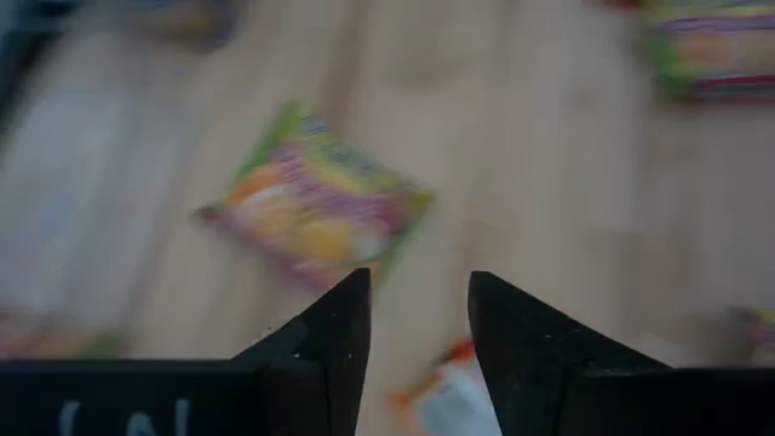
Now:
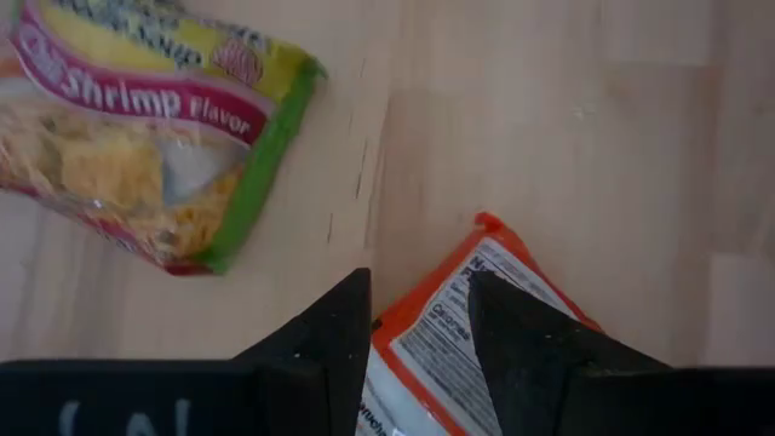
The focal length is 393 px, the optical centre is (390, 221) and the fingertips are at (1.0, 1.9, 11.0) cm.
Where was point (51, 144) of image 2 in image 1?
[292, 224]
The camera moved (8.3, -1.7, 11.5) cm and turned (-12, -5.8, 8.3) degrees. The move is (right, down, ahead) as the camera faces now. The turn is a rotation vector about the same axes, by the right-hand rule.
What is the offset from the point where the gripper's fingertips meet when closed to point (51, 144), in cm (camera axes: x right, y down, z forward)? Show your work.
In image 1: (292, 224)
Lens distortion: small
Corrected for the turn = (292, 224) rotated by (12, 5.8, -8.3) degrees = (328, 153)
Shift in x = 328 - 51 = 277 px
Pixels from centre = 328 - 390 = -62 px
Depth = (focal length * move right - pixels from centre * move ahead) / shift = (393 * 8.3 - (-62) * 11.5) / 277 = (3261.9 - (-713)) / 277 = 3974.9 / 277 = 14.3 cm
Right of the camera ≈ -12.5 cm
Down from the camera ≈ -2.8 cm
From the fingertips = (right, down, depth) - fingertips = (-12.5, -2.8, 14.3) - (1.0, 1.9, 11.0) = (-13.5, -4.7, 3.3) cm
Between the fingers? no
